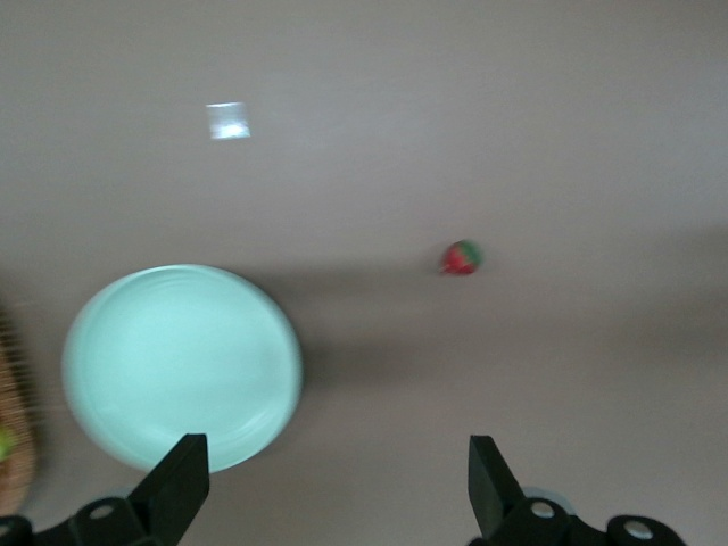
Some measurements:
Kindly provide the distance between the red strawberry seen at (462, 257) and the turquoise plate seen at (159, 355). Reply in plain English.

My estimate is 293 mm.

